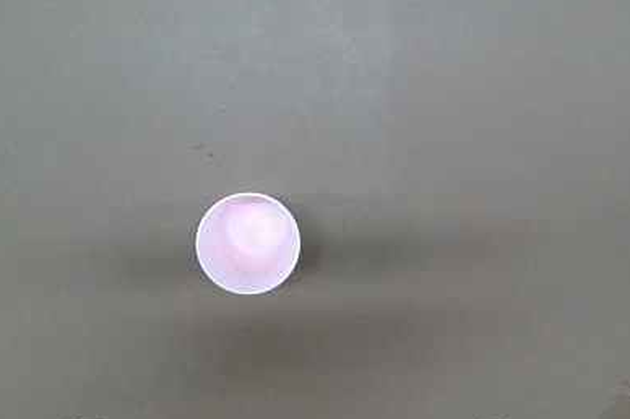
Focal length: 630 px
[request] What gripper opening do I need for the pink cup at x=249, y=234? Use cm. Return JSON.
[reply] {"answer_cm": 8.2}
